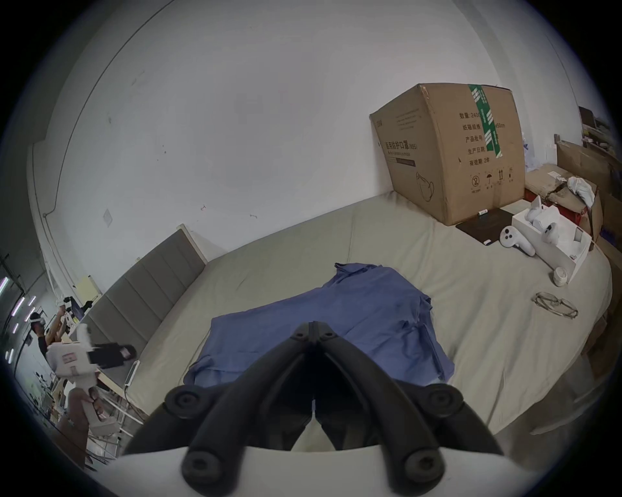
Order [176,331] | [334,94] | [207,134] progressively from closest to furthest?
[176,331]
[334,94]
[207,134]

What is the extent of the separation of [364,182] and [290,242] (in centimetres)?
59.2

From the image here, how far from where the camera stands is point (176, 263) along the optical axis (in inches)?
41.21

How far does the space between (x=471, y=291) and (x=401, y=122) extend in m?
0.665

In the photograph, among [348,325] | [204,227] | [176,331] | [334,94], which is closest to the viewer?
[348,325]

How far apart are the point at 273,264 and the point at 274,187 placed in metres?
0.538

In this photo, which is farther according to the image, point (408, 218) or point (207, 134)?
point (207, 134)

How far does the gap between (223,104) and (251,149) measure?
1.256 feet

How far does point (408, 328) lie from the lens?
1.062 ft

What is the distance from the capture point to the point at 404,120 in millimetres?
541

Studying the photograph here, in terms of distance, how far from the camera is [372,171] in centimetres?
102.8

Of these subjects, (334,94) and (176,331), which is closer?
(176,331)

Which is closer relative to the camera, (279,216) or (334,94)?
(334,94)

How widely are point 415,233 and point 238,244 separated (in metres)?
1.159

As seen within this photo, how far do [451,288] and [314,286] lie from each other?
0.393 m

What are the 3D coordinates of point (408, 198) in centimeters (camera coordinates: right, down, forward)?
(51.8, -26.5, 86.4)

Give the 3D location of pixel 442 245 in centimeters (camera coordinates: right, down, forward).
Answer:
(41.2, -1.0, 48.0)

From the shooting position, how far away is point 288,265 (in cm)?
75.6

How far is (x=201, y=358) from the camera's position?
455 millimetres

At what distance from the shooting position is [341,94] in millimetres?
806

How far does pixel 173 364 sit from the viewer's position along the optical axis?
0.456 m

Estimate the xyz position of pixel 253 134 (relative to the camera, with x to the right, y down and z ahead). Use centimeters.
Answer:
(-34.7, -68.8, 93.4)

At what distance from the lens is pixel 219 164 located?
102.2 centimetres
